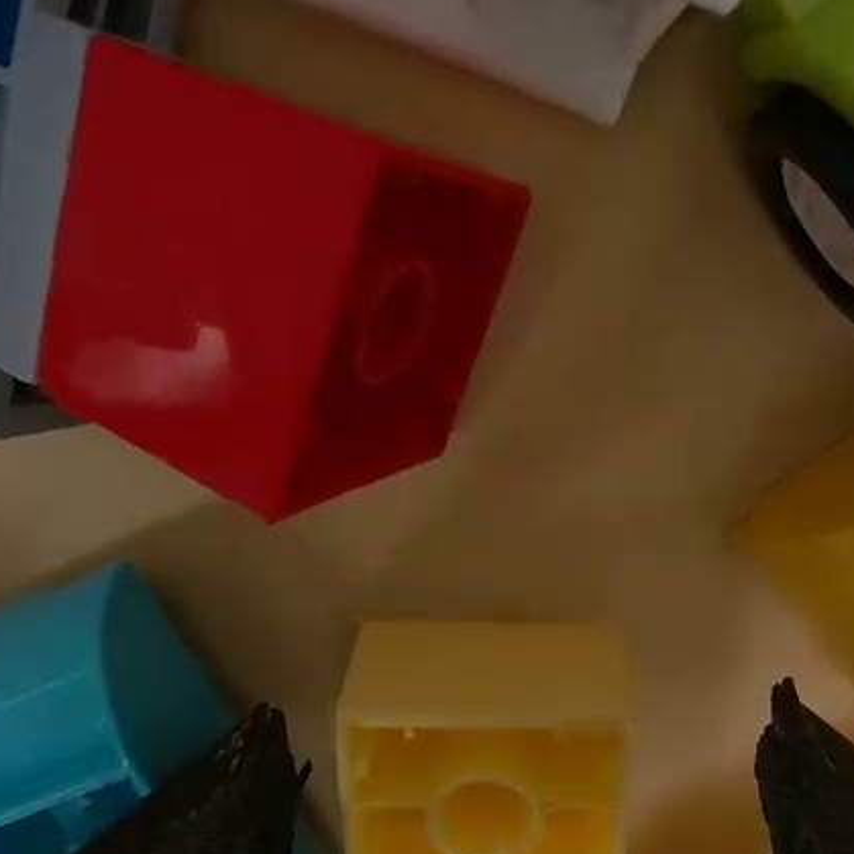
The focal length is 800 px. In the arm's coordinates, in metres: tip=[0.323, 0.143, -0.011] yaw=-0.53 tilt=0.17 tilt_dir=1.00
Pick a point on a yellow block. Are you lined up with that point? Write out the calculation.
Yellow block: pixel (484, 781)
Spot straight below the gripper: (514, 752)
Gap right in the image ≈ -0.003 m
Gap up in the image ≈ 0.001 m
Image right, in the arm's axes = (cos(yaw), sin(yaw)) = (cos(-0.53), sin(-0.53)) = (0.863, -0.506)
Image up, in the arm's axes = (-sin(yaw), cos(yaw)) = (0.506, 0.863)
Move = gap right × image right + gap up × image up = -0.003 × (0.863, -0.506) + 0.001 × (0.506, 0.863) = (-0.002, 0.002) m
New position = tip + move = (0.323, 0.143) + (-0.002, 0.002) = (0.321, 0.145) m
Length of the move = √((-0.002)² + 0.002²) = 0.003 m
Lined up (within 0.02 m)? 0.003 < 0.02, so yes
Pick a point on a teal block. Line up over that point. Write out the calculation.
Teal block: pixel (47, 724)
Spot straight below the gripper: (514, 752)
Gap right in the image ≈ -0.051 m
Gap up in the image ≈ 0.008 m
Image right, in the arm's axes = (cos(yaw), sin(yaw)) = (cos(-0.53), sin(-0.53)) = (0.863, -0.506)
Image up, in the arm's axes = (-sin(yaw), cos(yaw)) = (0.506, 0.863)
Move = gap right × image right + gap up × image up = -0.051 × (0.863, -0.506) + 0.008 × (0.506, 0.863) = (-0.040, 0.033) m
New position = tip + move = (0.323, 0.143) + (-0.040, 0.033) = (0.283, 0.176) m
Length of the move = √((-0.040)² + 0.033²) = 0.052 m
Lined up already (within 0.02 m)? 0.052 ≥ 0.02, so no
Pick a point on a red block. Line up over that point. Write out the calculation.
Red block: pixel (227, 294)
Spot straight below the gripper: (514, 752)
Gap right in the image ≈ -0.023 m
Gap up in the image ≈ 0.055 m
Image right, in the arm's axes = (cos(yaw), sin(yaw)) = (cos(-0.53), sin(-0.53)) = (0.863, -0.506)
Image up, in the arm's axes = (-sin(yaw), cos(yaw)) = (0.506, 0.863)
Move = gap right × image right + gap up × image up = -0.023 × (0.863, -0.506) + 0.055 × (0.506, 0.863) = (0.008, 0.059) m
New position = tip + move = (0.323, 0.143) + (0.008, 0.059) = (0.331, 0.202) m
Length of the move = √(0.008² + 0.059²) = 0.060 m
Lined up already (within 0.02 m)? 0.060 ≥ 0.02, so no
